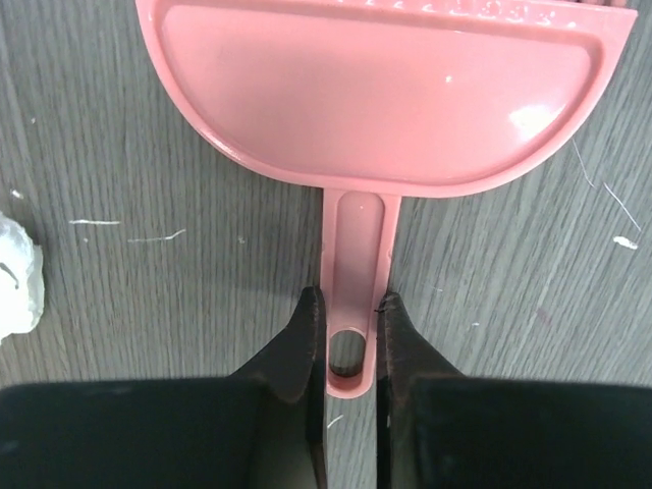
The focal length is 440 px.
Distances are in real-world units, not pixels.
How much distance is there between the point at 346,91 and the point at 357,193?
29 millimetres

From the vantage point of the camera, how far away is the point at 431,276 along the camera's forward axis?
0.139m

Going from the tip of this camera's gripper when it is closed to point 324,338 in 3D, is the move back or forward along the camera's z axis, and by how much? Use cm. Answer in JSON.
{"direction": "back", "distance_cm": 2.3}

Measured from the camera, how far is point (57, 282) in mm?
154

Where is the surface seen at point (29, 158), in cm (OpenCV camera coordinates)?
(-8.7, -2.5, 13.7)

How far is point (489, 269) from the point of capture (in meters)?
0.137

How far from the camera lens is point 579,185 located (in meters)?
0.123

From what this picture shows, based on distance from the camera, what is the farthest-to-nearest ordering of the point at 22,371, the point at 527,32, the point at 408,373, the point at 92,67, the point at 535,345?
1. the point at 22,371
2. the point at 535,345
3. the point at 92,67
4. the point at 527,32
5. the point at 408,373

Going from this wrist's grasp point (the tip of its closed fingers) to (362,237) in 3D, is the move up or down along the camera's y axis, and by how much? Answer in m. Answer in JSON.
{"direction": "up", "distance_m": 0.022}

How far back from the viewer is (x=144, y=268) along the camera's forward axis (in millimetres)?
148

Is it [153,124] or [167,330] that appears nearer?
[153,124]

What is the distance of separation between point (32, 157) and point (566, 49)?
0.151 metres

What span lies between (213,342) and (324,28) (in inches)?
4.27

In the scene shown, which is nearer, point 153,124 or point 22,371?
point 153,124

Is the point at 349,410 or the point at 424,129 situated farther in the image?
the point at 349,410

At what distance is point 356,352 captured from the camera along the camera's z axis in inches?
6.05

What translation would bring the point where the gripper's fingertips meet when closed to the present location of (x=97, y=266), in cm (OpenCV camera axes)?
(-8.4, -1.3, 0.1)

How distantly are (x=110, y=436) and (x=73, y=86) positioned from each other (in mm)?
122

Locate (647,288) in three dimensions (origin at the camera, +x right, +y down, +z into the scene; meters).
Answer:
(0.105, 0.014, 0.134)

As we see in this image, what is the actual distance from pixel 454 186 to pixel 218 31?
0.072 meters

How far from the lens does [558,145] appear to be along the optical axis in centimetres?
11.2

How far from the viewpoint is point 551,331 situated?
0.471ft

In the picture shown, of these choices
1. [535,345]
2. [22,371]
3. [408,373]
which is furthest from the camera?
[22,371]

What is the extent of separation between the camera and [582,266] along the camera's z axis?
13.3 cm

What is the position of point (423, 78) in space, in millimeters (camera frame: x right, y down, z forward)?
(25, -42, 109)

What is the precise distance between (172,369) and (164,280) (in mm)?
37

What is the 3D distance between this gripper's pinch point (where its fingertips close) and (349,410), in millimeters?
46
